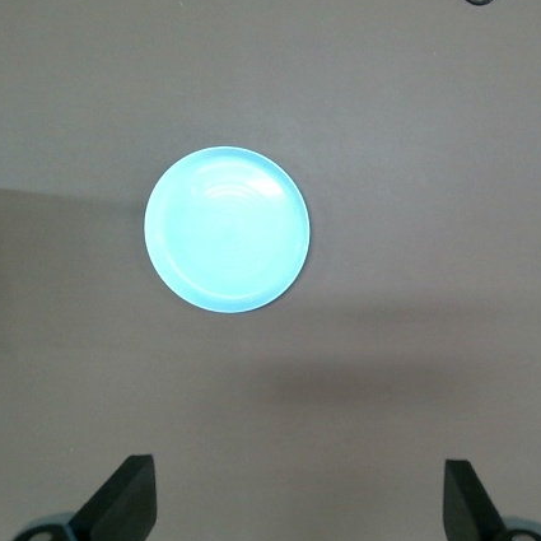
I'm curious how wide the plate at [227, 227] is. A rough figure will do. 186 mm.
